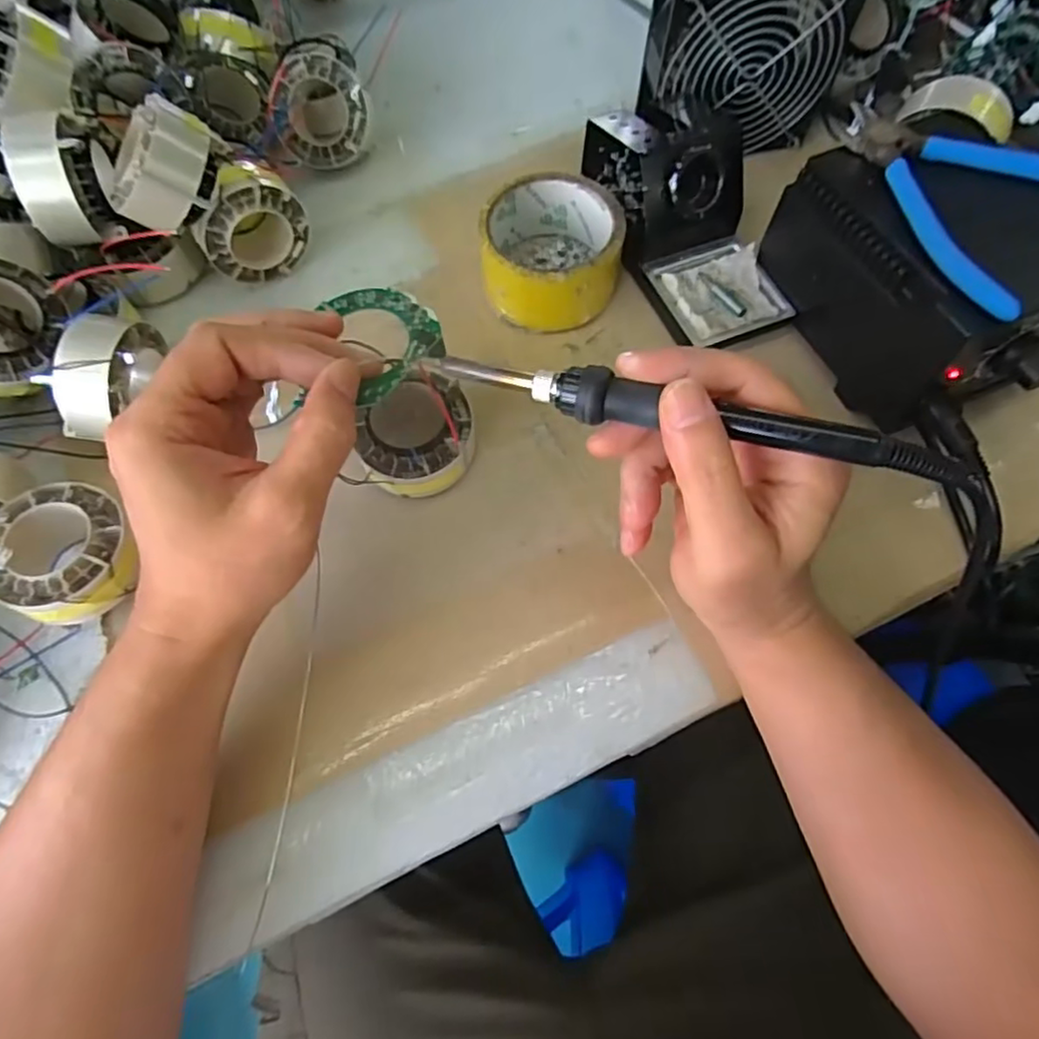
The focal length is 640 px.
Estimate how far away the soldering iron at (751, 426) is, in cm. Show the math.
Opposite edges: (422, 363), (950, 457)
Actual size across the line of sight: about 20.2 cm
Size in pixels = sqrt((950 - 422)^2 + (457 - 363)^2) = 536 px
Distance from the camera = focal length * actual size / size in pixels = 640 * 20.2 / 536 = 24.1 cm
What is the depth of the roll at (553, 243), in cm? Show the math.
Opposite edges: (551, 172), (551, 333)
Actual size across the line of sight: about 10.1 cm
Size in pixels = 333 - 172 = 161 px
Distance from the camera = focal length * actual size / size in pixels = 640 * 10.1 / 161 = 40.1 cm
